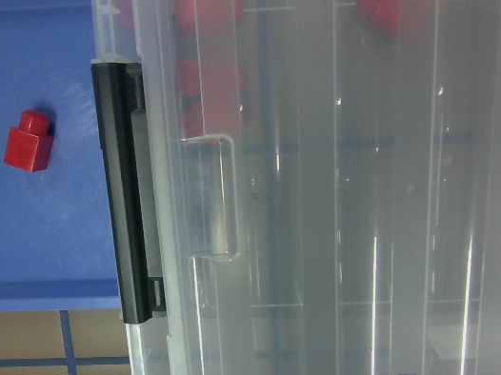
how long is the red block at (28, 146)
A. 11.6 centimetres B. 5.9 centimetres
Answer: B.
